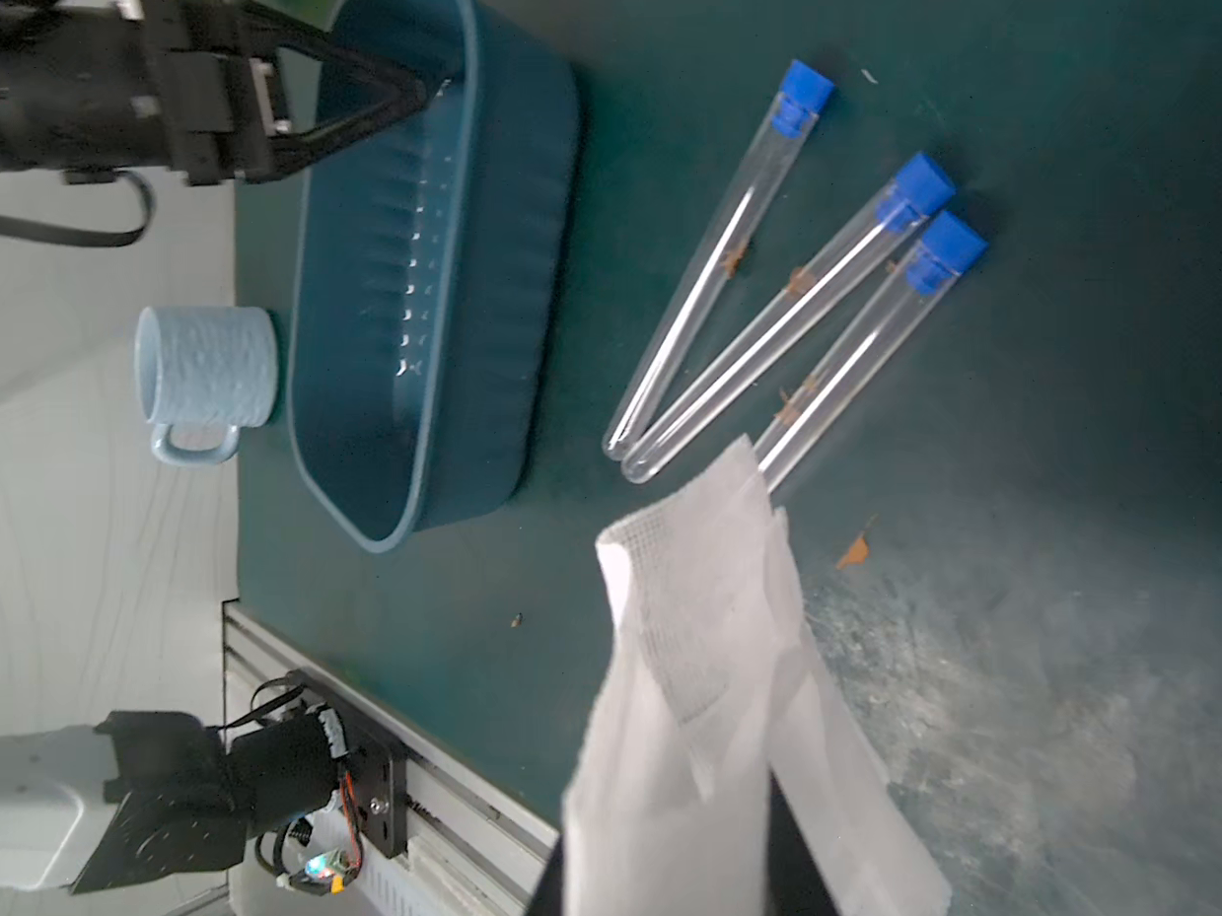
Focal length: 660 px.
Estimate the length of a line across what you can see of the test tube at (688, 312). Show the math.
True size: about 16.0 cm
Edge pixels: (613, 459), (814, 71)
Size in the image = sqrt((814 - 613)^2 + (459 - 71)^2) = 437 px
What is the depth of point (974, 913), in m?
0.192
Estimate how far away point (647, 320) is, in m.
0.281
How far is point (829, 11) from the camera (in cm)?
22.4
